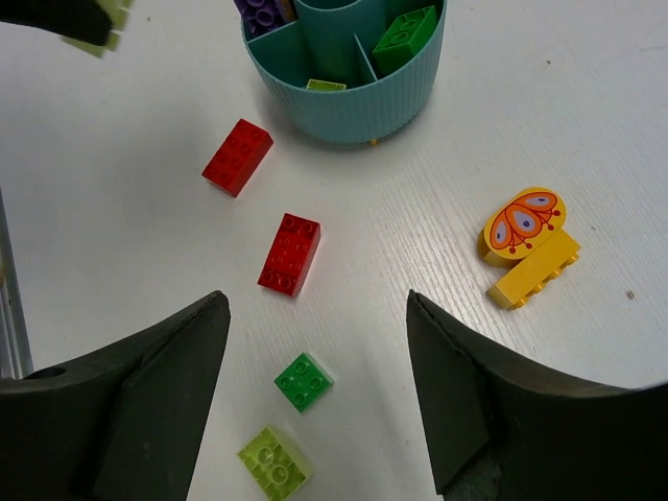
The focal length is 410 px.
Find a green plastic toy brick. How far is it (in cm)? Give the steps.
Position in the image: (275, 461)
Opposite edges: (255, 478), (296, 447)
Size in the image = sqrt((296 - 255)^2 + (478 - 447)^2) = 51 px
Actual size ≈ 3.6 cm
Distance = focal length * actual size / size in the image = 410 * 3.6 / 51 = 28.9 cm
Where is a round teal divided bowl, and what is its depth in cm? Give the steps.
Position in the image: (328, 46)
Opposite edges: (259, 71), (436, 71)
Size in the image = 436 - 259 = 177 px
Actual size ≈ 13.2 cm
Distance = focal length * actual size / size in the image = 410 * 13.2 / 177 = 30.6 cm
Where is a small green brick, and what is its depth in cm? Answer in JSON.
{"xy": [409, 33], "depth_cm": 29.4}
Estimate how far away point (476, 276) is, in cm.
32.1
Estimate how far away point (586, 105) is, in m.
0.339
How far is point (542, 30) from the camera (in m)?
0.362
